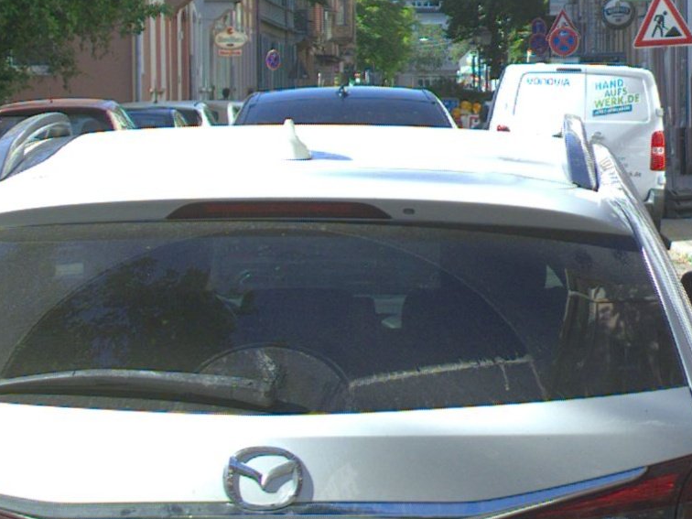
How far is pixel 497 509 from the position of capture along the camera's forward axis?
4580mm

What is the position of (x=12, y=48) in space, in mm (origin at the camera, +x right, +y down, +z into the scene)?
(-5461, -3439, 51731)

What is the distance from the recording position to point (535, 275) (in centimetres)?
489

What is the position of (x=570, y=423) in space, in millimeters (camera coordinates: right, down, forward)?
(328, 239, 4591)

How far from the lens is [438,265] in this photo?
4920 mm

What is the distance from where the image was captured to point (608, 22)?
73716 millimetres

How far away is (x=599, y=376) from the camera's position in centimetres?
464

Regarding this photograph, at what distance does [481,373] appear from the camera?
5178 mm

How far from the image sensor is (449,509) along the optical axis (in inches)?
180

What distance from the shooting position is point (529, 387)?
465 cm

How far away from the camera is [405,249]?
497 centimetres

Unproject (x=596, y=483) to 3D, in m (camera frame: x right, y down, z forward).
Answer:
(0.37, 0.33, 4.59)
